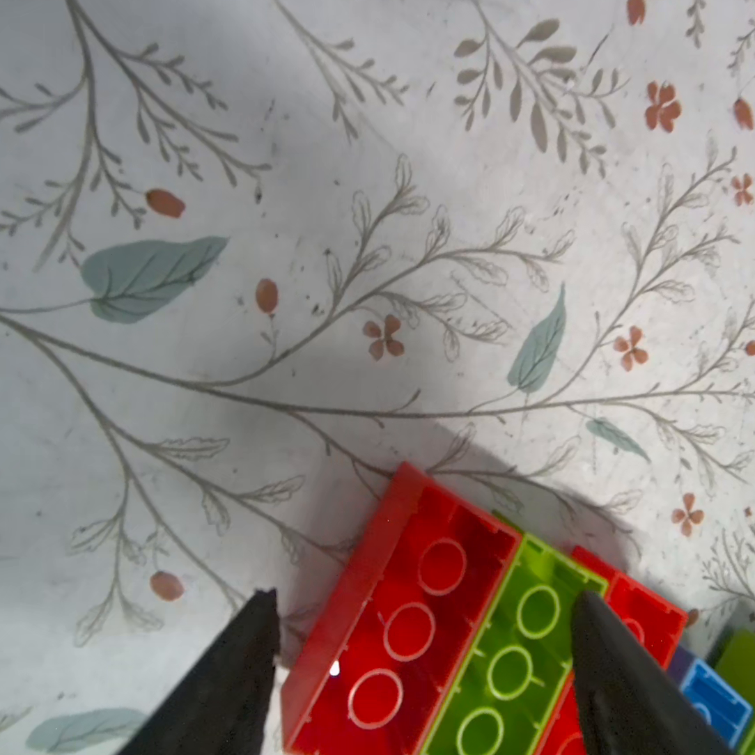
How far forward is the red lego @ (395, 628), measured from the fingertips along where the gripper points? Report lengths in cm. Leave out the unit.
1.1

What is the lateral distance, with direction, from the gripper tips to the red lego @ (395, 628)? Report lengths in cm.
0.6 to the left

